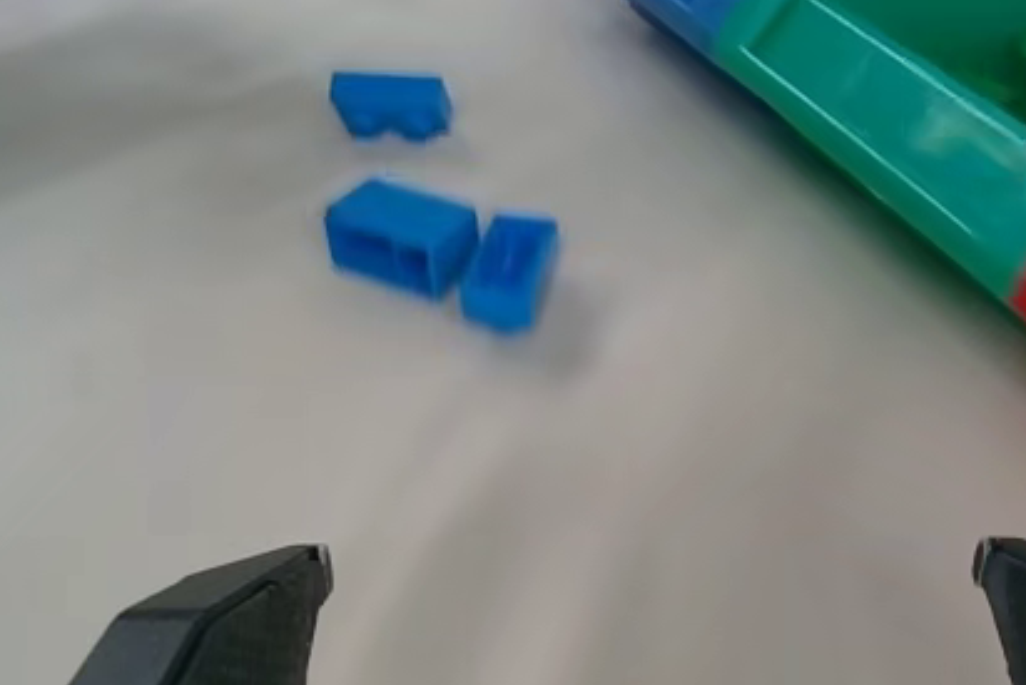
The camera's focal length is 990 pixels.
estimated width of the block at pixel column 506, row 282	0.017 metres.
